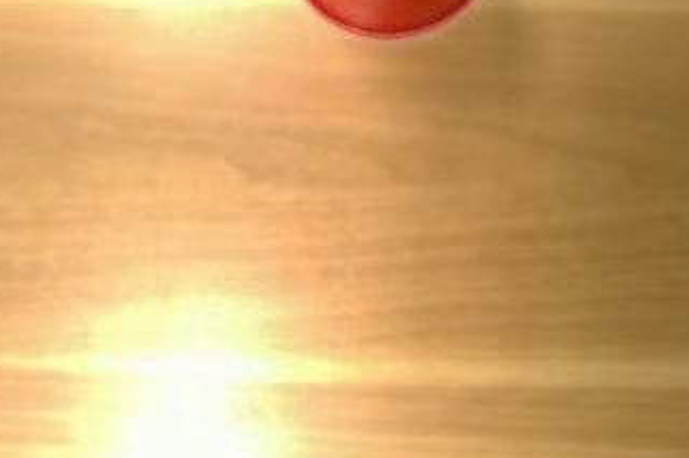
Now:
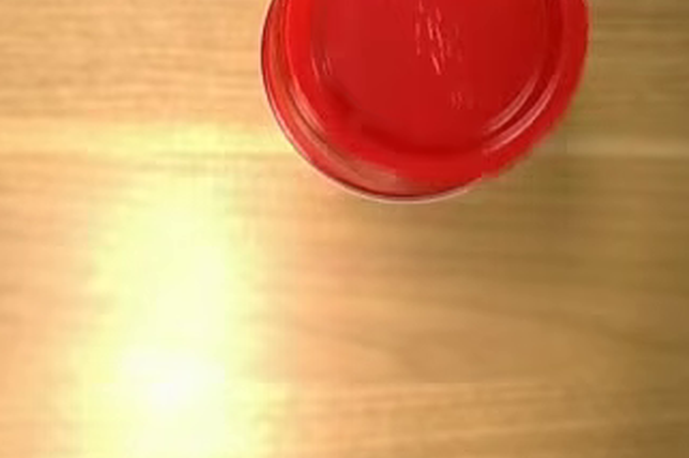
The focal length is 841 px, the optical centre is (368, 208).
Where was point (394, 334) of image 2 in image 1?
[381, 146]
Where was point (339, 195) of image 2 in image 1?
[338, 38]
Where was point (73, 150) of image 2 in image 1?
[140, 5]
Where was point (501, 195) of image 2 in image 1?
[462, 38]
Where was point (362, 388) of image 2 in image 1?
[356, 190]
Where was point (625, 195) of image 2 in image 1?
[557, 38]
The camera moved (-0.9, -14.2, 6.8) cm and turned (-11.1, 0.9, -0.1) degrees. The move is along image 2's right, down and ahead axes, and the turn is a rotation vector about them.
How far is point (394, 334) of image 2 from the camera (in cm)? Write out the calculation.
Same point in image 1: (381, 146)
Lens distortion: small
With the camera's turn undone = (381, 146) rotated by (11.1, -0.9, 0.1) degrees = (368, -22)
Disparity in y = -22 - 334 = -356 px
Pixels from centre = -22 - 208 = -230 px
Depth = (focal length * move down - pixels from centre * move ahead) / disparity = (841 * (-14.2) - (-230) * 6.8) / (-356) = (-11942.2 - (-1564)) / (-356) = -10378.2 / (-356) = 29.2 cm
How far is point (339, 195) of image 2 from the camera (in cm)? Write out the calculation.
Same point in image 1: (338, 38)
Lens distortion: small
With the camera's turn undone = (338, 38) rotated by (11.1, -0.9, 0.1) degrees = (323, -141)
Disparity in y = -141 - 195 = -336 px
Pixels from centre = -141 - 208 = -349 px
Depth = (focal length * move down - pixels from centre * move ahead) / disparity = (841 * (-14.2) - (-349) * 6.8) / (-336) = (-11942.2 - (-2373.2)) / (-336) = -9569 / (-336) = 28.5 cm
